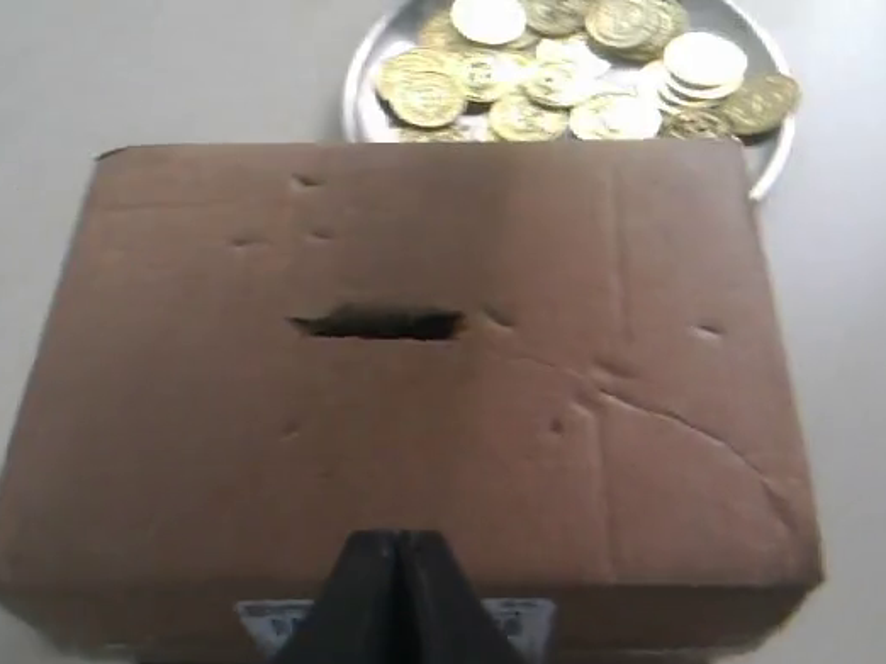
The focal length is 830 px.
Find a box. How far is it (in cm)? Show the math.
Position in the image: (510, 348)
Edge pixels: (18, 415), (792, 405)
Size in the image = √((792 − 18)² + (415 − 405)²) = 774 px
Actual size ≈ 19.2 cm
Distance from the camera = focal length × actual size / size in the image = 830 × 19.2 / 774 = 20.6 cm
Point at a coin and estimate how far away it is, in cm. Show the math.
Position in the image: (766, 101)
Edge pixels: (732, 130), (790, 78)
Size in the image = √((790 − 732)² + (130 − 78)²) = 78 px
Actual size ≈ 3.6 cm
Distance from the camera = focal length × actual size / size in the image = 830 × 3.6 / 78 = 38.3 cm
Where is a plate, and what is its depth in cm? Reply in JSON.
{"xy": [367, 123], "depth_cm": 39.7}
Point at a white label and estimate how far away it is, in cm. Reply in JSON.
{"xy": [525, 618], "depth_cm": 20.1}
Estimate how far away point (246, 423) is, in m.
0.209
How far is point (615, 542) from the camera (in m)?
0.191
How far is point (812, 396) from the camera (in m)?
0.323
